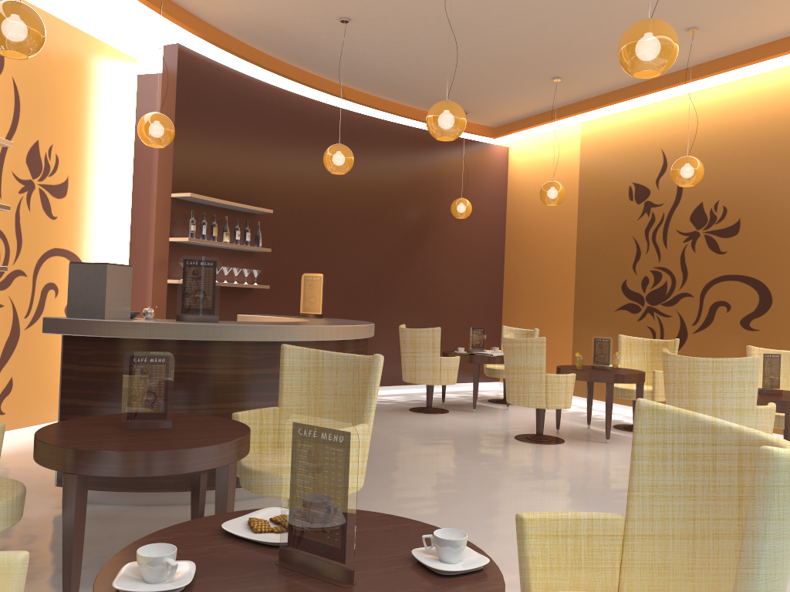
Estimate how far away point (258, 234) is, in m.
7.800
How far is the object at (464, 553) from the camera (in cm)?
156.5
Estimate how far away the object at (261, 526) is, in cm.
170.2
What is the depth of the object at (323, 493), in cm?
148.3
